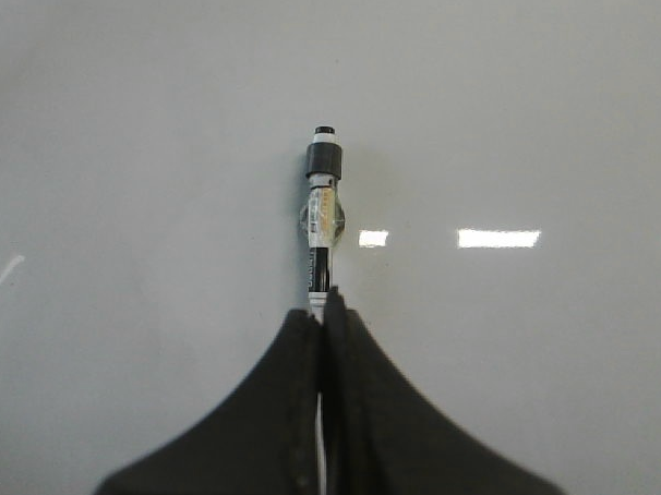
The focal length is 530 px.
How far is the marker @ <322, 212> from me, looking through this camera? Around 0.34m
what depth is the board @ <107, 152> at Around 0.37m
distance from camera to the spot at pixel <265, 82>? Around 0.37m
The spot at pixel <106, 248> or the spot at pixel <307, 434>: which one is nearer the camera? The spot at pixel <307, 434>
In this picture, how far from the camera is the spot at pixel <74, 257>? Around 0.36m
